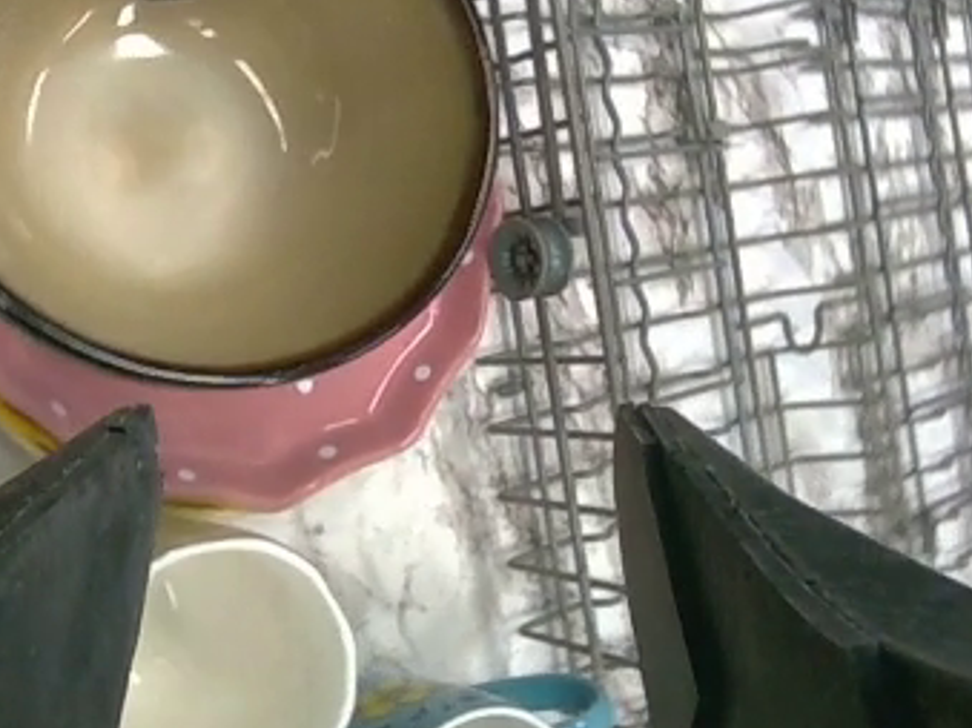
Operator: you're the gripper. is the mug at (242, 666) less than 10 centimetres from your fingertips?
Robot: No
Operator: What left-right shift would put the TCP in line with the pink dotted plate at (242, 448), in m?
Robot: left by 0.059
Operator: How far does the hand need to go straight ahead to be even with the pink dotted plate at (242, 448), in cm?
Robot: 11.9
